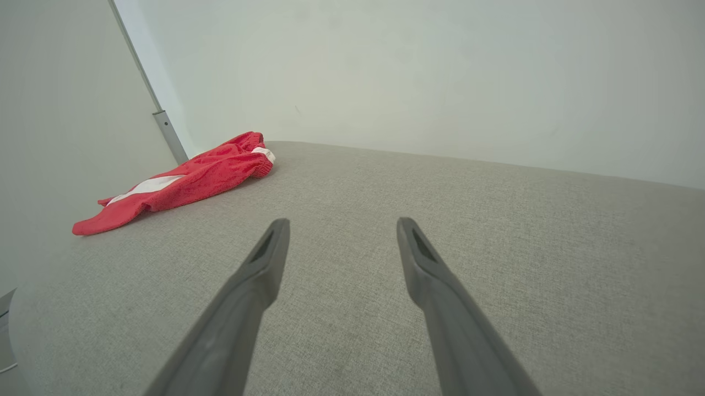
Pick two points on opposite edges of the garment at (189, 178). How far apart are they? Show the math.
Physical size ≈ 27.3 cm
Opposite edges: (99, 213), (268, 149)
Size in pixels = √((268 − 99)² + (213 − 149)²) = 181 px
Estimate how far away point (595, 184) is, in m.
0.289
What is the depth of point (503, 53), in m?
0.426
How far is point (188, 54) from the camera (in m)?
0.825
